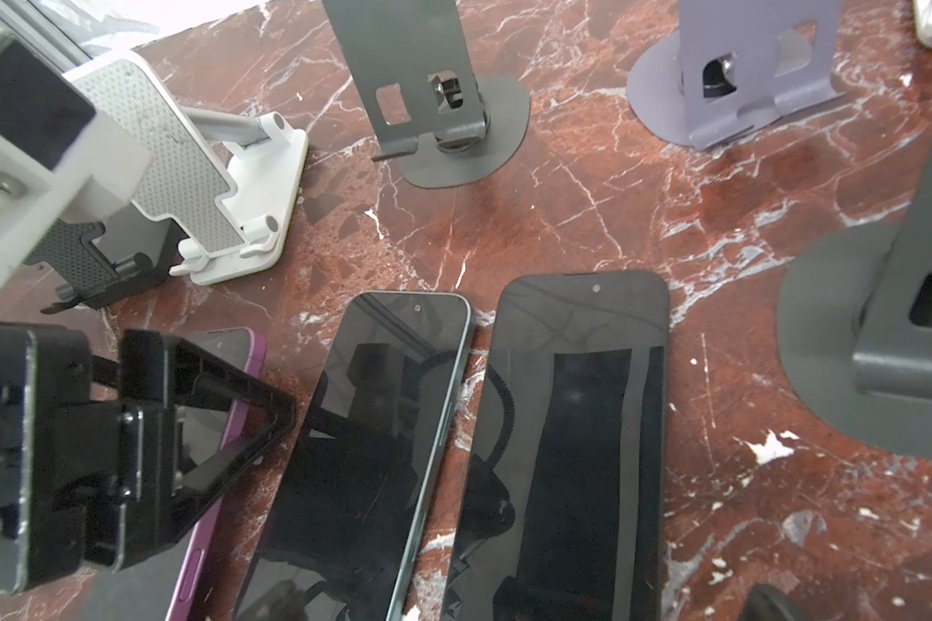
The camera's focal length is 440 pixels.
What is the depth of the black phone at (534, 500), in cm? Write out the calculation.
Physical span ≈ 7.1 cm
Endpoints: (463, 496), (662, 508)
Apparent span = √((662 − 463)² + (508 − 496)²) = 199 px
Distance from the camera = focal length × physical span / apparent span = 440 × 7.1 / 199 = 15.7 cm
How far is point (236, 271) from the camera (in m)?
0.260
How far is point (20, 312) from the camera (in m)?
0.340
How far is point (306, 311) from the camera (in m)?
0.242
